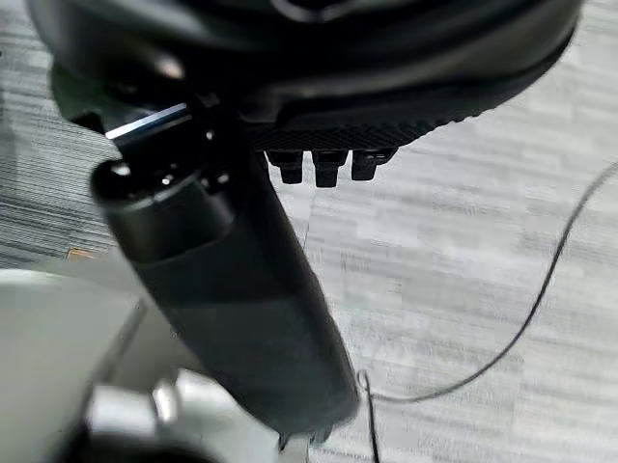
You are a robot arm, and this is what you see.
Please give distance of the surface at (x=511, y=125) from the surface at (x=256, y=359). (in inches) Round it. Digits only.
31
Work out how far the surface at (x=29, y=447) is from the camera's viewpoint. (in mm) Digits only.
109
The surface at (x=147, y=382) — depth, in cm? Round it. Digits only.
14
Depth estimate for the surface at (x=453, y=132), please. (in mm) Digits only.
656
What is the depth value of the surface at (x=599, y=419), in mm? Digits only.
608
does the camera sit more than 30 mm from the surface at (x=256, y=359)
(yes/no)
Yes.
